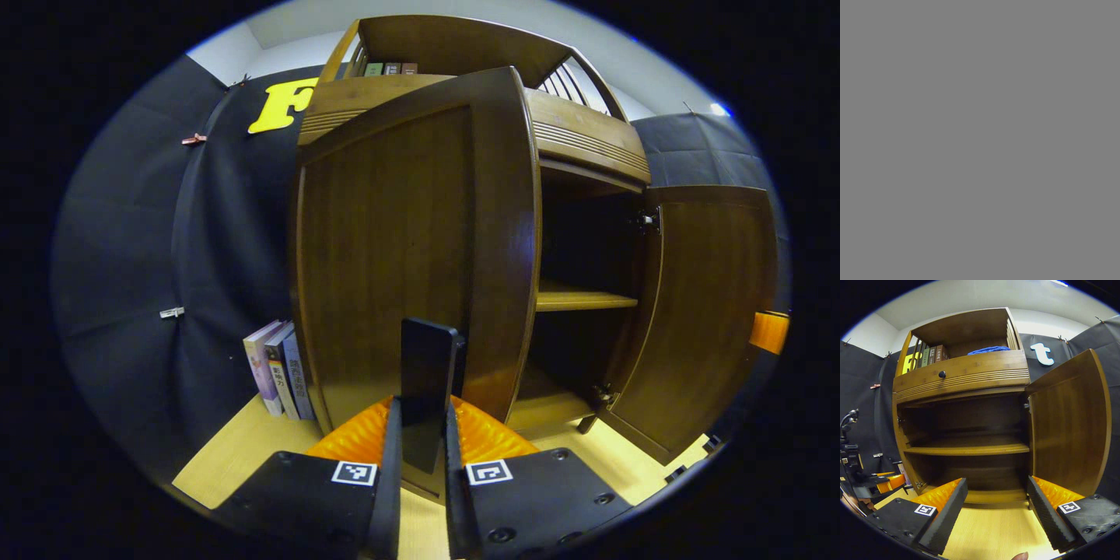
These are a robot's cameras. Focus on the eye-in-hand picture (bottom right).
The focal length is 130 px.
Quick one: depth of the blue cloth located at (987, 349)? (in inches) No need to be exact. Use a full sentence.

The range from the camera to the blue cloth located at (987, 349) is 18 inches.

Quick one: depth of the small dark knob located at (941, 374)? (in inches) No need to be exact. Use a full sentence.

The range from the camera to the small dark knob located at (941, 374) is 15 inches.

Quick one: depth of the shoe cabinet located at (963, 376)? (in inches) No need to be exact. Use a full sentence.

The range from the camera to the shoe cabinet located at (963, 376) is 15 inches.

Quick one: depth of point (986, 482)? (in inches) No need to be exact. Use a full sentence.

The range from the camera to point (986, 482) is 24 inches.

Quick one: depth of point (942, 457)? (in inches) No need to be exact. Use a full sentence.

The range from the camera to point (942, 457) is 32 inches.

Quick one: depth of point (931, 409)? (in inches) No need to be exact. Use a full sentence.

The range from the camera to point (931, 409) is 30 inches.

